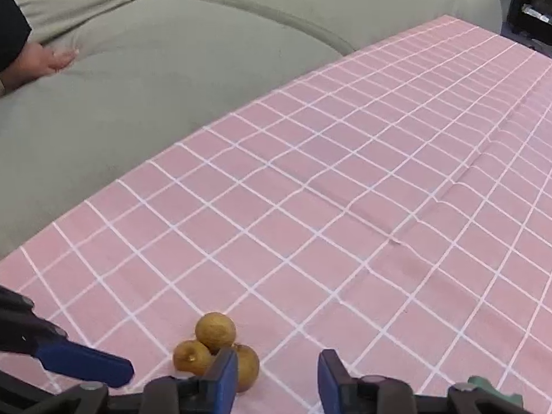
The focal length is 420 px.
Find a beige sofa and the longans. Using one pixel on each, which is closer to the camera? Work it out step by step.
Beige sofa: at (185, 67), depth ≈ 53.6 cm
Longans: at (216, 330), depth ≈ 25.9 cm
Comparison: 25.9 < 53.6
Answer: longans
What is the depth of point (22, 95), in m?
0.506
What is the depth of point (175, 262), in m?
0.318
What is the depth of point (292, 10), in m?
0.696
